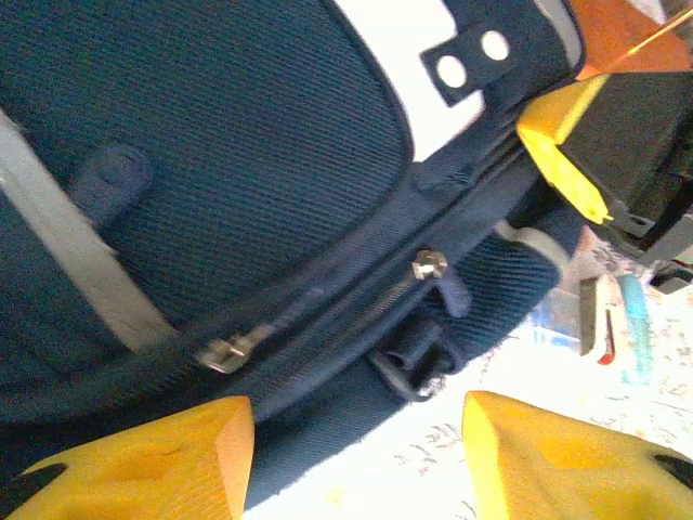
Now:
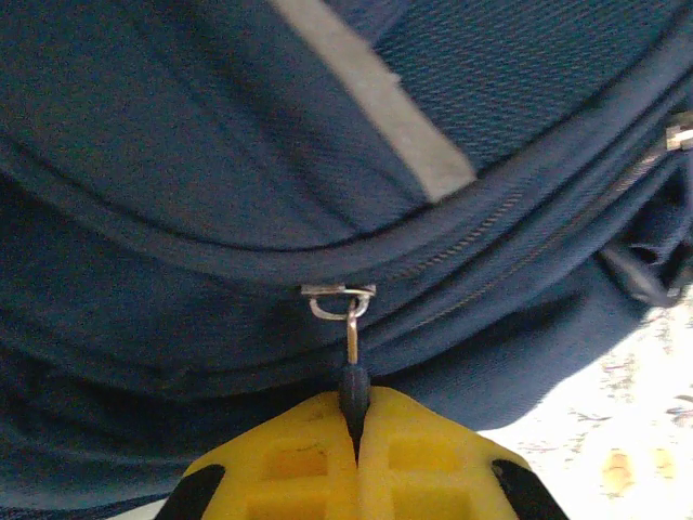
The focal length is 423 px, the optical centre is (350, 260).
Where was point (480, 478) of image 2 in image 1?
on the gripper
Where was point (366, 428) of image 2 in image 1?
on the gripper
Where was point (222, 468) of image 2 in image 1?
on the gripper
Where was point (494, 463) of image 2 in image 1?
on the gripper
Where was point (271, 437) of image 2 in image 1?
on the gripper
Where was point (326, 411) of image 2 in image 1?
on the gripper
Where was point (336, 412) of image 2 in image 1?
on the gripper
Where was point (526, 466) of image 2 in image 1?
on the gripper
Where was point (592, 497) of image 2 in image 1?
out of view
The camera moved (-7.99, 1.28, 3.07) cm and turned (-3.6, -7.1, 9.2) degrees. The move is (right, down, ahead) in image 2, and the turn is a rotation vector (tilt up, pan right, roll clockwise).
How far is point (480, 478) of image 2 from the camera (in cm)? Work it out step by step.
Match in image 1: it moves with the camera, so can't triangulate
Depth ≈ 5.9 cm
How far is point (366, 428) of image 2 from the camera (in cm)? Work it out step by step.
Match in image 1: it moves with the camera, so can't triangulate
Depth ≈ 7.3 cm
